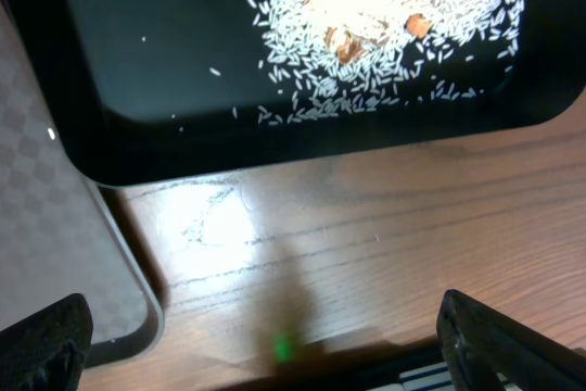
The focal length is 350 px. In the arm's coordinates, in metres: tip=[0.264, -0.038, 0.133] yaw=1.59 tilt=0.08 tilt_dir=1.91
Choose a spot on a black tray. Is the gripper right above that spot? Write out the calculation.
Black tray: at (128, 148)
Spot straight below the gripper: (240, 160)
Gap right in the picture ≈ -0.069 m
Gap up in the picture ≈ 0.010 m
Picture right, in the arm's axes = (cos(yaw), sin(yaw)) = (cos(1.59), sin(1.59)) = (-0.019, 1.000)
Picture up, in the arm's axes = (-sin(yaw), cos(yaw)) = (-1.000, -0.019)
Move = gap right · picture right + gap up · picture up = -0.069 · (-0.019, 1.000) + 0.010 · (-1.000, -0.019) = (-0.009, -0.069) m
New position = tip + move = (0.264, -0.038) + (-0.009, -0.069) = (0.255, -0.107) m
Distance to move = √((-0.009)² + (-0.069)²) = 0.070 m
Lined up (within 0.02 m)? 0.070 ≥ 0.02, so no
